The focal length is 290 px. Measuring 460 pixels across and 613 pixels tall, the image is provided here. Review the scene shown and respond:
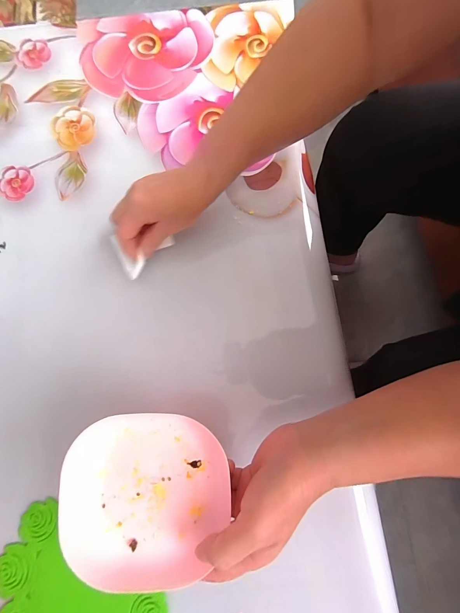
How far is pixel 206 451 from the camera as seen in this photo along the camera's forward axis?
24.1 cm

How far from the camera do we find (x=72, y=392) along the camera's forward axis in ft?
1.132

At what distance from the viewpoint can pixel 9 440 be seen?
12.76 inches

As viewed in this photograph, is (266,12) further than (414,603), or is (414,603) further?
(414,603)

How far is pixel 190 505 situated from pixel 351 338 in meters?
0.614

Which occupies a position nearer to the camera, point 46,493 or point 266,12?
point 46,493

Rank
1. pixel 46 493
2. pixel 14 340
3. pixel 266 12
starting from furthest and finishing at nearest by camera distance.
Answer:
1. pixel 266 12
2. pixel 14 340
3. pixel 46 493

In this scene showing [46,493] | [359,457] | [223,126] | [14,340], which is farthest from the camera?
[14,340]

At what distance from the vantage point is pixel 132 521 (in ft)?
0.790

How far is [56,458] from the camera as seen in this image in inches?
12.49

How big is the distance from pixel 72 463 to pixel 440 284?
84.0cm

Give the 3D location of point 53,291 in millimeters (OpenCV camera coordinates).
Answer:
(-221, -19, 359)

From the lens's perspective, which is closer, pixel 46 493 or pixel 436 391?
pixel 436 391

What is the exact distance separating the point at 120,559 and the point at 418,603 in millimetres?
750

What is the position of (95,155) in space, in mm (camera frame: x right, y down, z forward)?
(-187, -211, 398)

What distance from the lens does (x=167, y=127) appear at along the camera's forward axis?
406 millimetres

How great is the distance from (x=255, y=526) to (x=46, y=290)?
13.39 inches

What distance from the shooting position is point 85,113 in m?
0.415

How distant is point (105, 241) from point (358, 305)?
0.644m

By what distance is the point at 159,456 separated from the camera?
24.4 centimetres

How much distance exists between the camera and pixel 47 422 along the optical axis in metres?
0.332

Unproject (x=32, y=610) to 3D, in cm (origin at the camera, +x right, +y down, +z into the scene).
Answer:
(-19.7, 30.4, 28.6)

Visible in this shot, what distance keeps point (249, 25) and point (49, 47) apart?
309 millimetres
